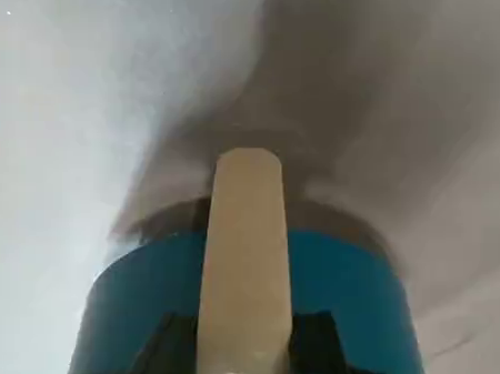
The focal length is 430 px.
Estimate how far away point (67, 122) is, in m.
0.217
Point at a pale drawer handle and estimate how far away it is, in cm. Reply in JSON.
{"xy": [246, 281], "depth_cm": 13.9}
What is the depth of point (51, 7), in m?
0.176
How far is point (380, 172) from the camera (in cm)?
24.4
